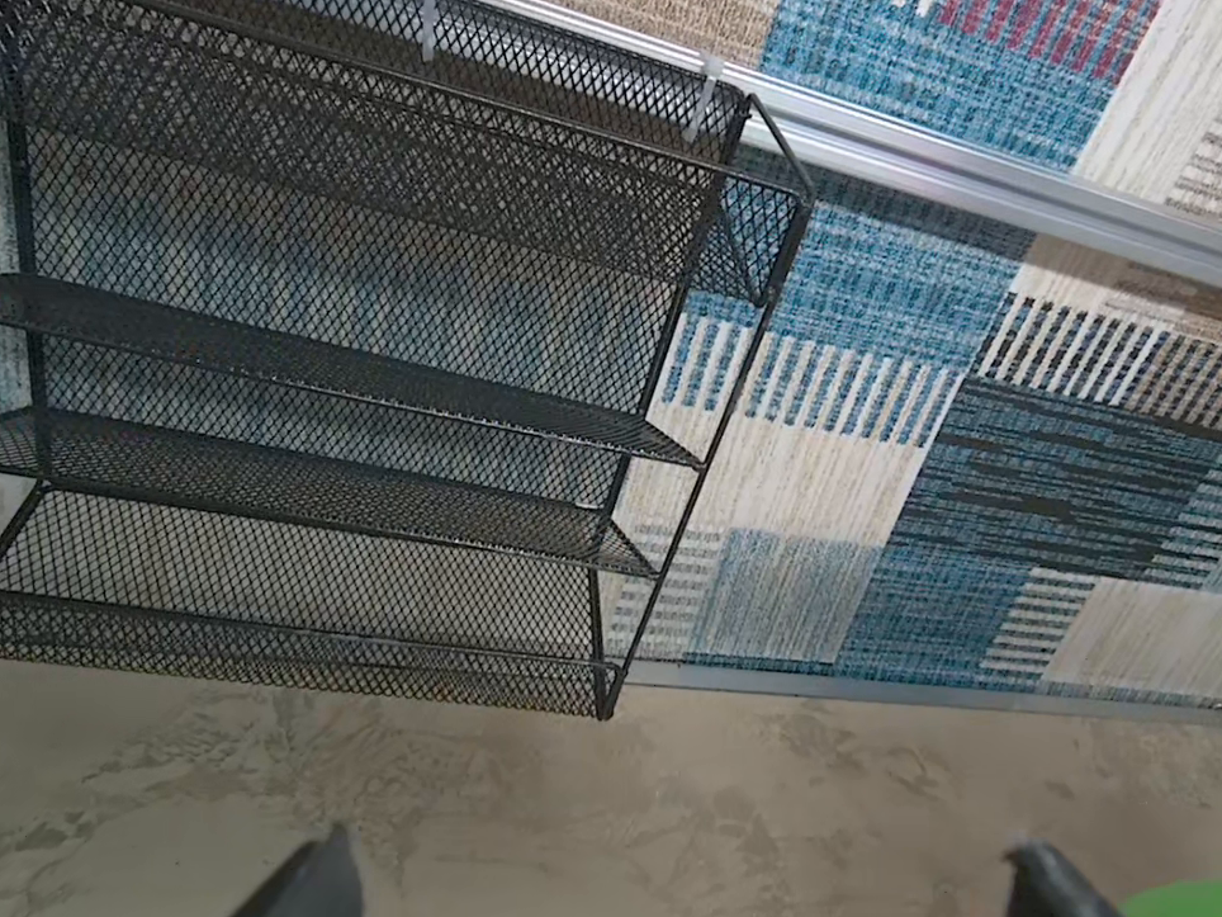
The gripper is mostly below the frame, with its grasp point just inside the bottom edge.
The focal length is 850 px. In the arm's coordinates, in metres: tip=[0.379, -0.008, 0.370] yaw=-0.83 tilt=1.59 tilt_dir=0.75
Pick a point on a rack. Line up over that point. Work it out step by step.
Rack: at (240, 217)
Where the gripper would land: below the picture
Gap right in the picture ≈ -0.217 m
Gap up in the picture ≈ 0.373 m
Picture right, in the arm's axes = (cos(yaw), sin(yaw)) = (cos(-0.83), sin(-0.83)) = (0.675, -0.738)
Picture up, in the arm's axes = (-sin(yaw), cos(yaw)) = (0.738, 0.675)
Move = gap right × picture right + gap up × picture up = -0.217 × (0.675, -0.738) + 0.373 × (0.738, 0.675) = (0.129, 0.412) m
Target = tip + move = (0.379, -0.008) + (0.129, 0.412) = (0.508, 0.404) m
Length of the move = √(0.129² + 0.412²) = 0.432 m
Lined up to begin with (within 0.02 m)? 0.432 ≥ 0.02, so no
